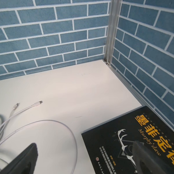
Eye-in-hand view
Along where the gripper points, the separation between its tips and the black book at pixel (x=137, y=135) is 0.107 m.
The lateral shift required before the jaws line up with the black book at pixel (x=137, y=135) is 0.135 m right.
